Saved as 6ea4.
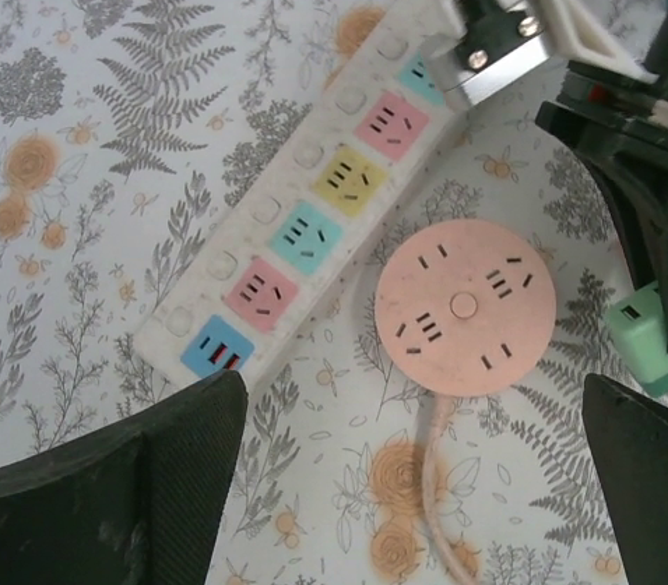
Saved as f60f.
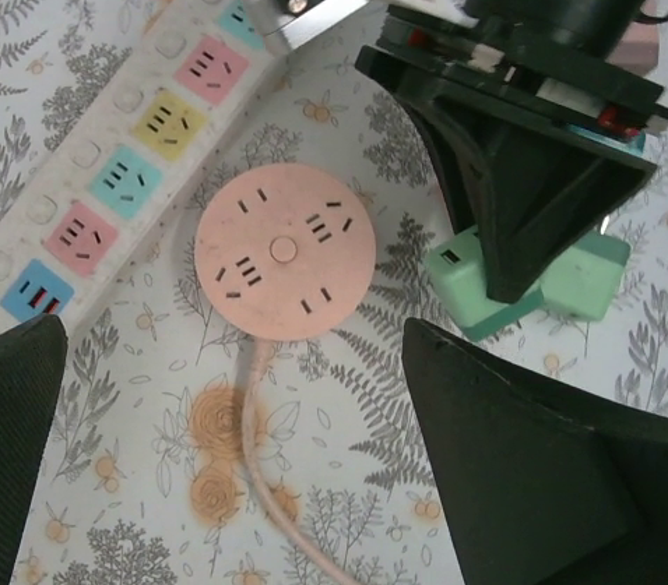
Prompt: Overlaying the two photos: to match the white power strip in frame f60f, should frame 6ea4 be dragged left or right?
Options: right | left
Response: left

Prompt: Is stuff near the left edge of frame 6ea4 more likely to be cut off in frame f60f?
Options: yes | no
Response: yes

